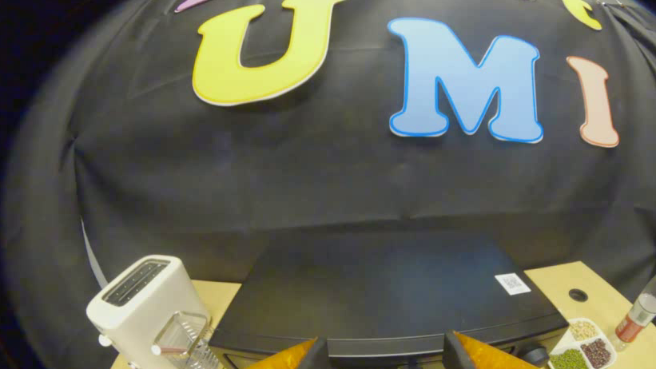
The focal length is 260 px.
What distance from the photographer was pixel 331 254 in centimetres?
31.9

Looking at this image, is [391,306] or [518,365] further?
[391,306]

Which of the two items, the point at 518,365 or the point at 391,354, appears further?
the point at 391,354

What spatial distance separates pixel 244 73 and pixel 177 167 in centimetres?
25.9

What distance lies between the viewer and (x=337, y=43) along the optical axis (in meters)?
0.442

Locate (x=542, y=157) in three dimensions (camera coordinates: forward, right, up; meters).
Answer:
(0.430, 0.474, 0.096)

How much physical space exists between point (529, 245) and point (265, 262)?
605 mm

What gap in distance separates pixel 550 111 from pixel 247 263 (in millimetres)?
830

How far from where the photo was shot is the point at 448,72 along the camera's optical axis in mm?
431

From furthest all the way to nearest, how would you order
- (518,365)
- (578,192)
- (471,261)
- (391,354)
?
1. (578,192)
2. (471,261)
3. (391,354)
4. (518,365)

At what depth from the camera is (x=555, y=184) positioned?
1.422 feet

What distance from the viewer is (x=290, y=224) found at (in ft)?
1.680

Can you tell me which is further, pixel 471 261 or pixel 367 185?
pixel 367 185

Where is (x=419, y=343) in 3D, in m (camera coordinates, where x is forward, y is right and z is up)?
(0.153, 0.067, -0.140)

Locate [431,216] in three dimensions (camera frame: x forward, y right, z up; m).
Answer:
(0.483, 0.208, -0.069)

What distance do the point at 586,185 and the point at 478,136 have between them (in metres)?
0.385

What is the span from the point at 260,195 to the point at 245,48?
1.195 ft

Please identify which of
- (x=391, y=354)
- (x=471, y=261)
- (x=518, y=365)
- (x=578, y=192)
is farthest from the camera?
(x=578, y=192)

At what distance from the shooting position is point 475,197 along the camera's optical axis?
46.6 centimetres

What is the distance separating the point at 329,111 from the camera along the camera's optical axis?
1.524 feet

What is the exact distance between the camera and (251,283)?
0.873ft

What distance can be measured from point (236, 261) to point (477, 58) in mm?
747

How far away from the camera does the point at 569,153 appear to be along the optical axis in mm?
415
